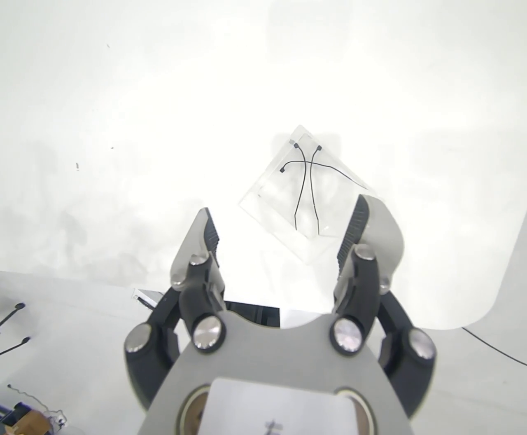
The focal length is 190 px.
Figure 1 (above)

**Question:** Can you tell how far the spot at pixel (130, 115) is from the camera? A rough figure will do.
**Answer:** Approx. 217 mm

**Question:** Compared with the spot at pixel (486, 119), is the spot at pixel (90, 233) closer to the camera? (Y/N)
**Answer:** N

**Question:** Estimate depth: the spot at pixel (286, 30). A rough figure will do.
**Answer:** Approx. 160 mm

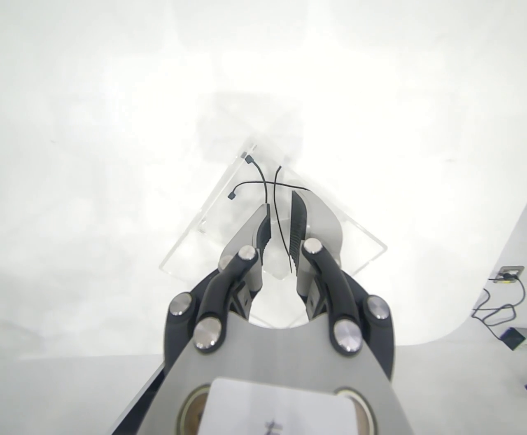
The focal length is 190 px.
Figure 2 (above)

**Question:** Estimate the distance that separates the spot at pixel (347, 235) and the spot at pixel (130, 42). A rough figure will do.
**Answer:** Approx. 183 mm

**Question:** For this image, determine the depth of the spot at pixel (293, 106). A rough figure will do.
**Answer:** Approx. 111 mm

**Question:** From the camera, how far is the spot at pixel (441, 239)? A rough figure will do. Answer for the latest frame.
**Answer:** Approx. 149 mm

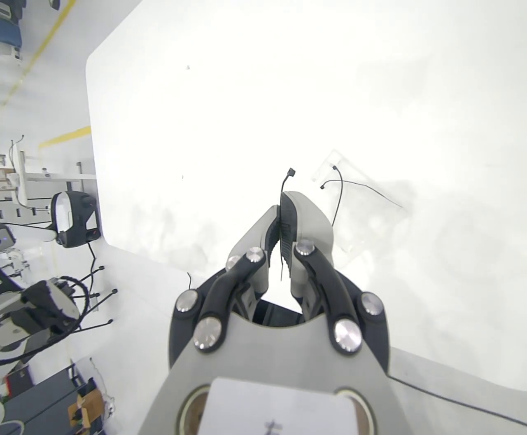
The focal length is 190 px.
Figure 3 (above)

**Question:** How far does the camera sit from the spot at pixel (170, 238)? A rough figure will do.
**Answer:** Approx. 422 mm

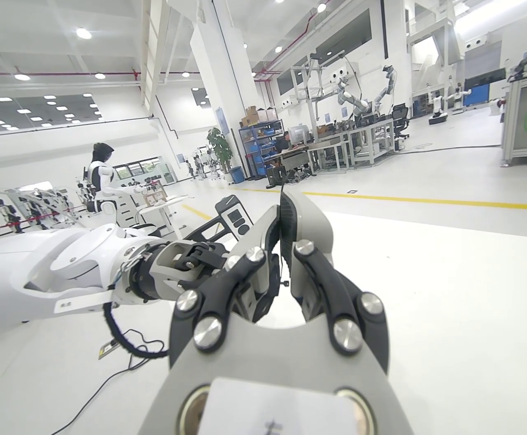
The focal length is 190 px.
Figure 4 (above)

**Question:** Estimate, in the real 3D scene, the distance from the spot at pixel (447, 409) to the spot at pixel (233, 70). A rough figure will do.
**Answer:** Approx. 5462 mm

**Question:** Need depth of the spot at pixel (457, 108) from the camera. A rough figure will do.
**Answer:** Approx. 5063 mm

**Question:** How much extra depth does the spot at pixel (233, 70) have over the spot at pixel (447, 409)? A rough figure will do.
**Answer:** Approx. 4131 mm

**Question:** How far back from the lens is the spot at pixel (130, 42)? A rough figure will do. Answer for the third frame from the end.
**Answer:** Approx. 99 mm

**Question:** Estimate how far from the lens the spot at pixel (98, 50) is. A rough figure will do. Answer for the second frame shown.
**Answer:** Approx. 101 mm

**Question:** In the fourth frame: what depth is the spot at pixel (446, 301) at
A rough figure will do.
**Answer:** Approx. 298 mm

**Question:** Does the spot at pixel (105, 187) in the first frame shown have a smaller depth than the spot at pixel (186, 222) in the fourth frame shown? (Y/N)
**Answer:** Y

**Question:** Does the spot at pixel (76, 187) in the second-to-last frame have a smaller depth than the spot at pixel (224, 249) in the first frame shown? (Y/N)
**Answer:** N

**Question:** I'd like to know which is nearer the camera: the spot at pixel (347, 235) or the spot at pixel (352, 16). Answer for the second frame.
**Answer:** The spot at pixel (352, 16)

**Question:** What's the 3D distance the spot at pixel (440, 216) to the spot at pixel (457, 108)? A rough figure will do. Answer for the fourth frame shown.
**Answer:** Approx. 5568 mm

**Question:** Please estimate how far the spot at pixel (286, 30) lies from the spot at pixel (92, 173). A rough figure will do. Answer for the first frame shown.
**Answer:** Approx. 305 mm

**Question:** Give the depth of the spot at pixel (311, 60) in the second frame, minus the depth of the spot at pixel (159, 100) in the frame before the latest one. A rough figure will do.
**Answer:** -295 mm

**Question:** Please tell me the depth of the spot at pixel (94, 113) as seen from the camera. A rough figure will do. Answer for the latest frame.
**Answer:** Approx. 5772 mm

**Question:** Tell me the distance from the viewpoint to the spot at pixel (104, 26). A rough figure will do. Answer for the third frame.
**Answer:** Approx. 1829 mm

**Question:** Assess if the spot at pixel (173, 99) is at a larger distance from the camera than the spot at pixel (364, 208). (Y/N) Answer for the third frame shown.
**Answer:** Y

